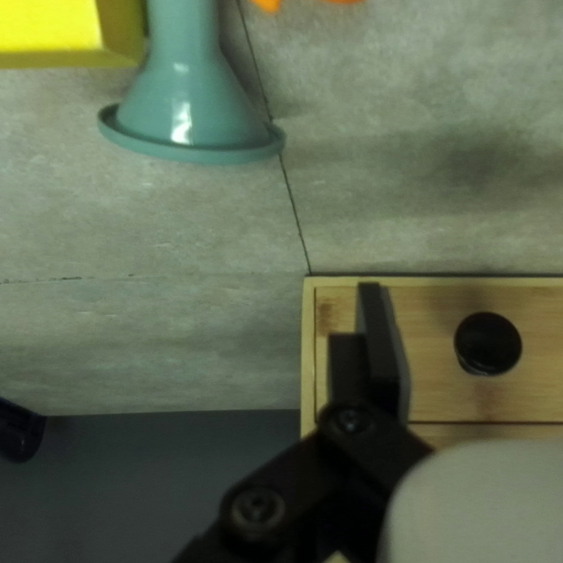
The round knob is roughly 3.1 cm across.
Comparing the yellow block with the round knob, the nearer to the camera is the yellow block.
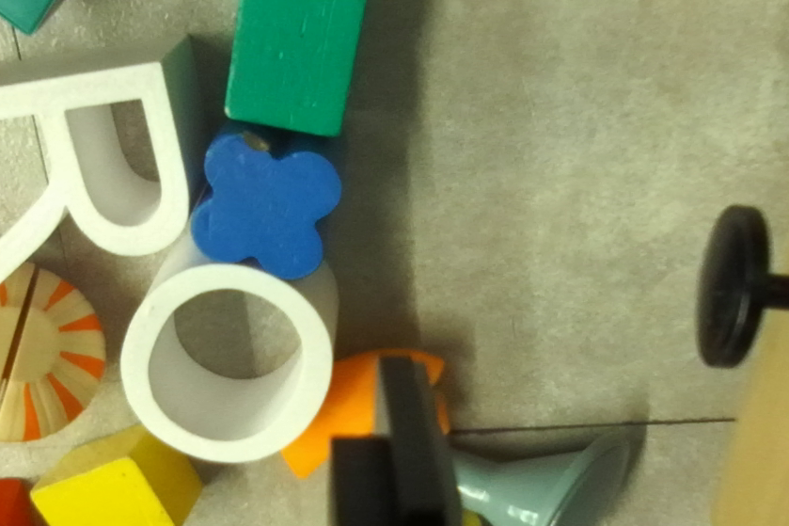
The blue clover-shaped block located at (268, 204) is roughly 3.0 cm across.
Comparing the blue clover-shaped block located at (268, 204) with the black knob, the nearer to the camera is the black knob.
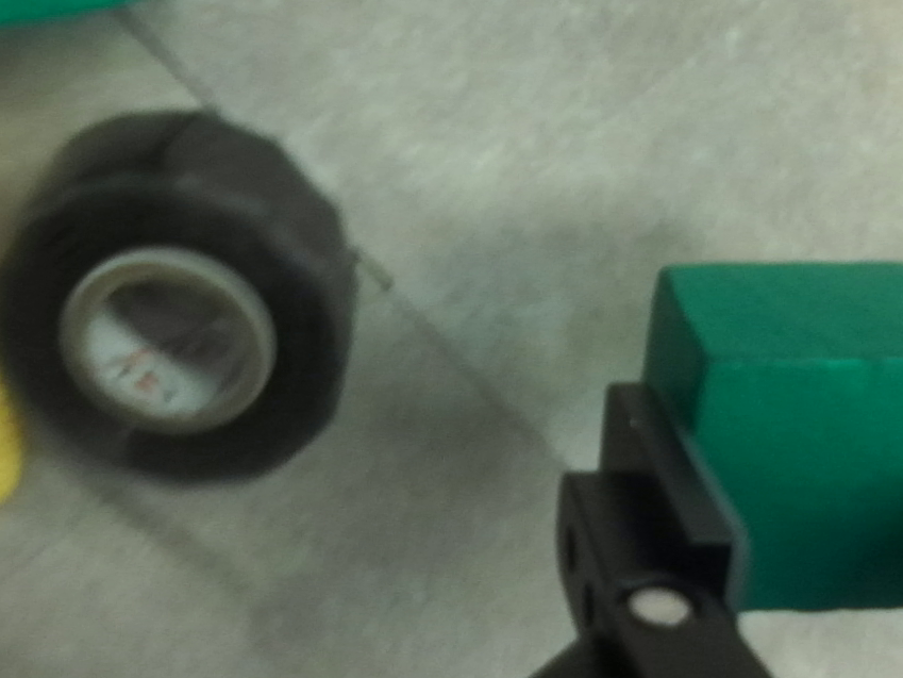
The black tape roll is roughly 5.1 cm across.
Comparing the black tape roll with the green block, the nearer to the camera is the green block.
